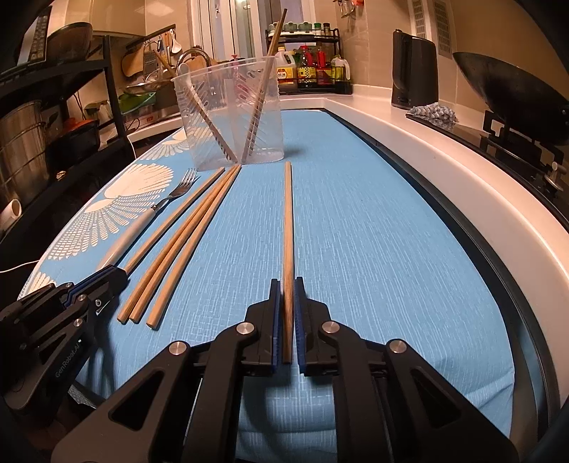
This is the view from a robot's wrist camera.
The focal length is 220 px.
The distance from the camera to the spot at pixel <394, 82> is 43.6 centimetres.
The distance from the camera to the spot at pixel <278, 261> is 15.3 centimetres.
The distance from the camera to the spot at pixel <402, 113> is 39.6 centimetres.
